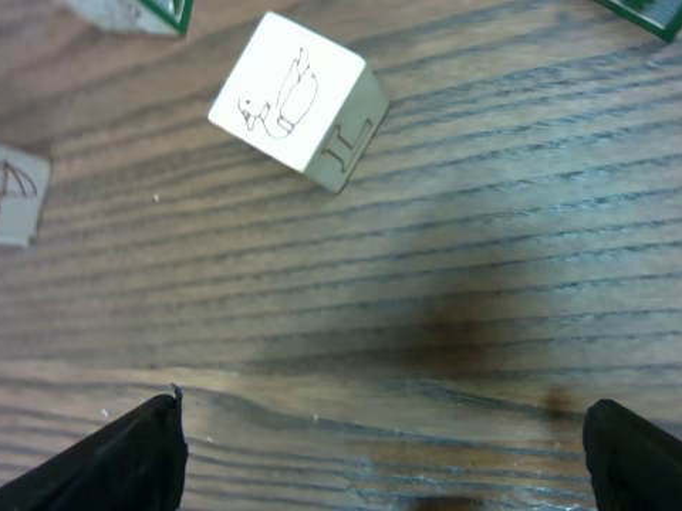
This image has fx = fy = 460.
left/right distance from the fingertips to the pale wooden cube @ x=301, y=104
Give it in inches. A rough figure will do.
left by 1
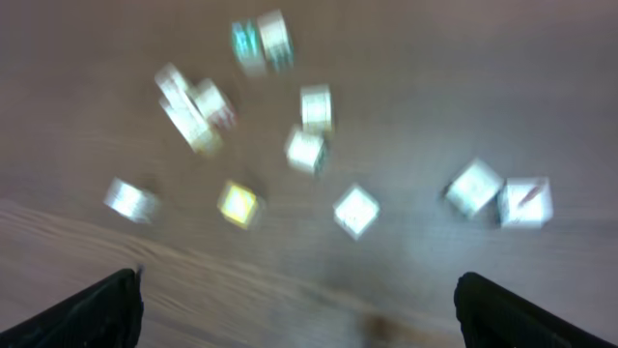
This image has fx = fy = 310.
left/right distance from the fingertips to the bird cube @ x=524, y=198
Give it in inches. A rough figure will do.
right by 7
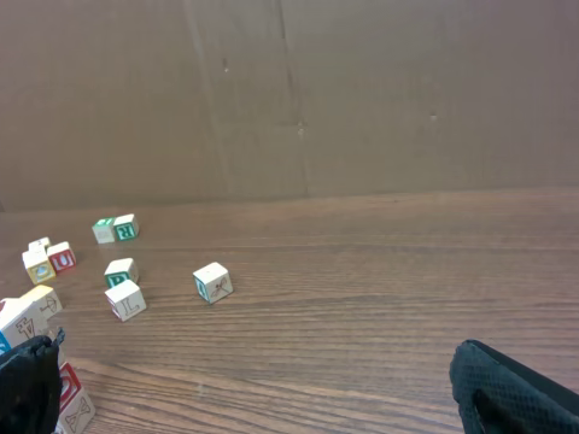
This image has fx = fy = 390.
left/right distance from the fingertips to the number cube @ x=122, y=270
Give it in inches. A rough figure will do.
left by 7
